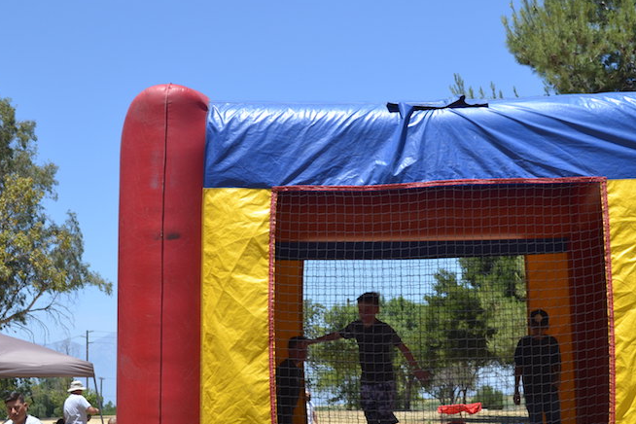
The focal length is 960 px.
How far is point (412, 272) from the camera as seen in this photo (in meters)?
5.74

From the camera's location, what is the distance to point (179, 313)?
4.66 m

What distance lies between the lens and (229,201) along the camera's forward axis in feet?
15.7

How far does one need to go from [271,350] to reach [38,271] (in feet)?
95.7

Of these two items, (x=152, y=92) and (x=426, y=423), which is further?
(x=426, y=423)

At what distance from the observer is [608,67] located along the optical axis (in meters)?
14.2

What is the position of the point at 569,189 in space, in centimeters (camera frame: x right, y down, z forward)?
(144, -13, 547)

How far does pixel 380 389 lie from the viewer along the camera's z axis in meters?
5.81

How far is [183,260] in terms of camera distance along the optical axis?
4.69 meters

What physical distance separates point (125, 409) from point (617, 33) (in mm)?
11176

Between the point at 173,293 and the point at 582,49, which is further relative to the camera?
the point at 582,49

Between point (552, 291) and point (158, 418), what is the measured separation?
3.12 metres

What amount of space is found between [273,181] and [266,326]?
2.35 ft

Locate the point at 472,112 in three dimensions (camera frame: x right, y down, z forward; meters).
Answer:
(0.78, -0.51, 4.88)

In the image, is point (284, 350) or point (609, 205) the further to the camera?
point (284, 350)

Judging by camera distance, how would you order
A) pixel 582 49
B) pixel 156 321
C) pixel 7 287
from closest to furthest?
pixel 156 321 → pixel 582 49 → pixel 7 287

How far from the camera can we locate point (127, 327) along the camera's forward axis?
4.68 m

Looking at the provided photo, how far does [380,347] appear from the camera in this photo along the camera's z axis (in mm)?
5878

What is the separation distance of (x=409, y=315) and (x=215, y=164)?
12.2ft

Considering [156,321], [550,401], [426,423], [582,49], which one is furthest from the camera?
[582,49]

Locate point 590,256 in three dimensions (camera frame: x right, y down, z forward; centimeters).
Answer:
(171, 28, 595)

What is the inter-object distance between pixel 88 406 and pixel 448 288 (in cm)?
686

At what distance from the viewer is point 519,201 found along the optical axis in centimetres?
573
